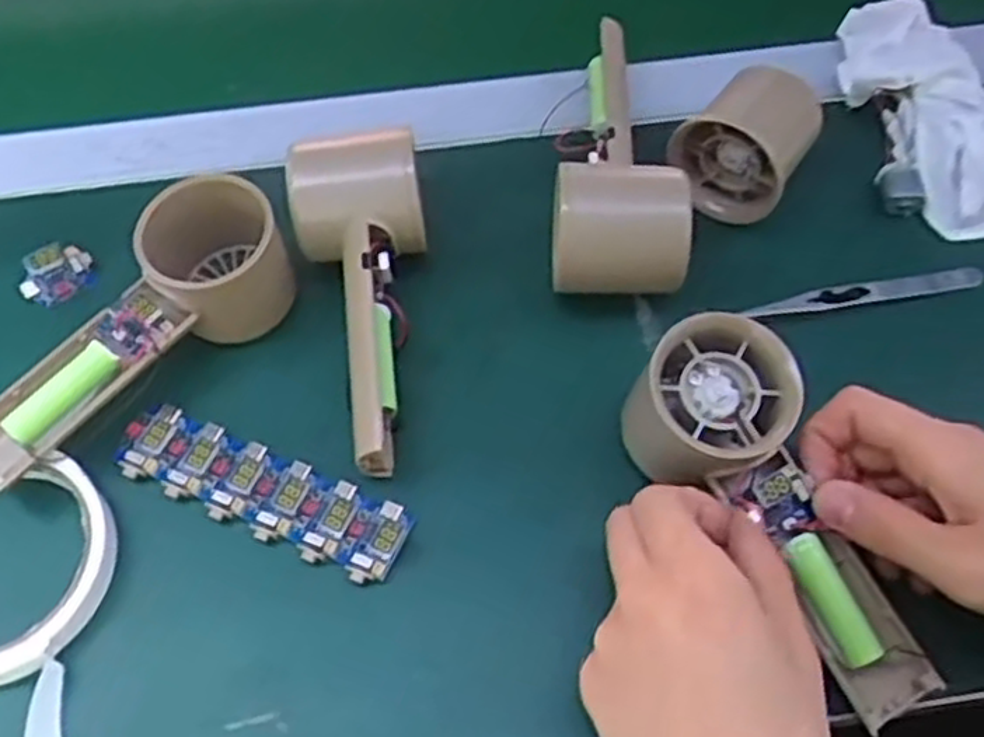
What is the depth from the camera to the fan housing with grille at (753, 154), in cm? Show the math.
Edge pixels: (694, 208), (817, 96)
Real size parallel to the image plane: about 8.1 cm
Size in the image = sqrt((817 - 694)^2 + (208 - 96)^2) = 166 px
Focal length: about 950 px
Depth = focal length * real size / size in the image = 950 * 8.1 / 166 = 46.4 cm
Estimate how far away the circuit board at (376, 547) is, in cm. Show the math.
Edge pixels: (397, 503), (354, 583)
Real size parallel to the image plane: about 3.6 cm
Size in the image = sqrt((397 - 354)^2 + (583 - 503)^2) = 91 px
Depth = focal length * real size / size in the image = 950 * 3.6 / 91 = 37.6 cm
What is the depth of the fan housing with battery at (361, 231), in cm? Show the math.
Edge pixels: (341, 136), (390, 476)
Real size parallel to the image plane: about 15.1 cm
Size in the image = sqrt((390 - 341)^2 + (476 - 136)^2) = 344 px
Depth = focal length * real size / size in the image = 950 * 15.1 / 344 = 41.7 cm
